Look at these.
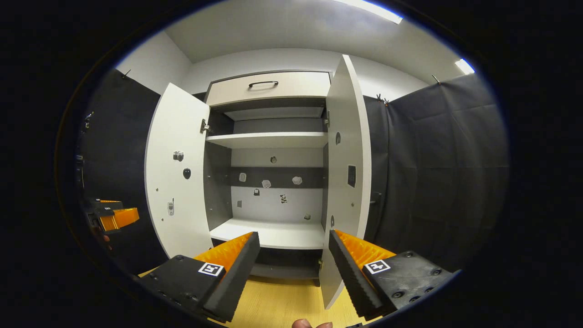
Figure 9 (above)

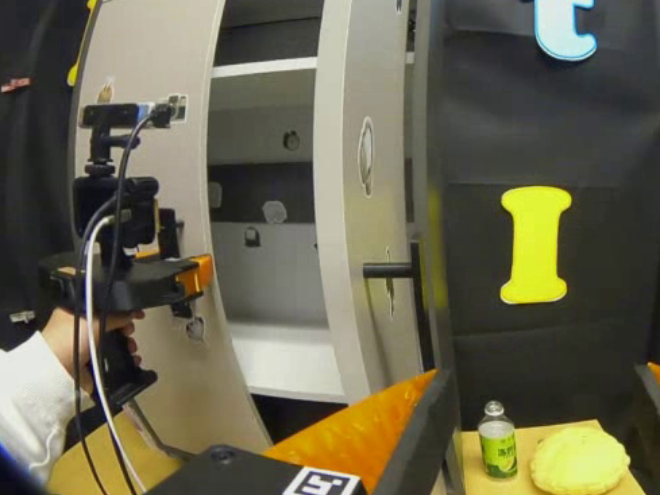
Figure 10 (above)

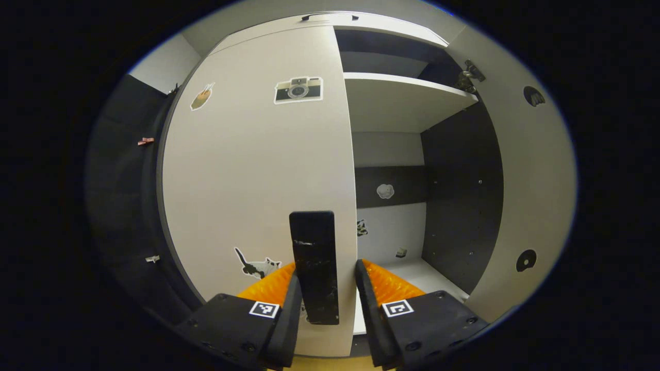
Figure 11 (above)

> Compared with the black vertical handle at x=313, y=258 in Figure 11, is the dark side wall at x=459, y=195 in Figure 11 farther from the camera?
Yes.
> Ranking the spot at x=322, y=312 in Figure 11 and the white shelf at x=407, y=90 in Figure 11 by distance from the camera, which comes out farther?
The white shelf at x=407, y=90 in Figure 11.
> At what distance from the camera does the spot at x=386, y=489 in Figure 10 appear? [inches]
~3.1 inches.
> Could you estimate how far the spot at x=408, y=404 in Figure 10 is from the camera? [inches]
~5.0 inches.
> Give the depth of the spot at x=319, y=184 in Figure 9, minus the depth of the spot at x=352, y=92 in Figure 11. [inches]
15.2 inches.
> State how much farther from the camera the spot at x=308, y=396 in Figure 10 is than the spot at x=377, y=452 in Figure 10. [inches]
~14.5 inches.
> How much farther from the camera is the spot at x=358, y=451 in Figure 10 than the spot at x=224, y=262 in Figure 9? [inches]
1.1 inches.
